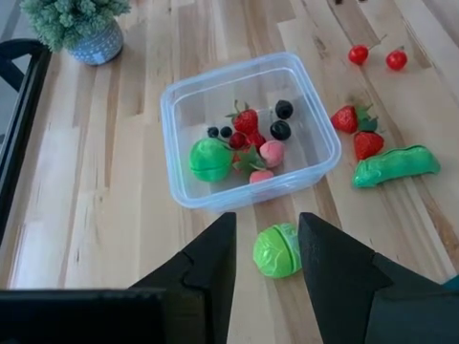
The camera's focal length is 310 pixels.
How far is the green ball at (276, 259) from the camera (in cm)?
29.2
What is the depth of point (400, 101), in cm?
39.8
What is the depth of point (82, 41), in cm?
46.7
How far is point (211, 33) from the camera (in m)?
0.53
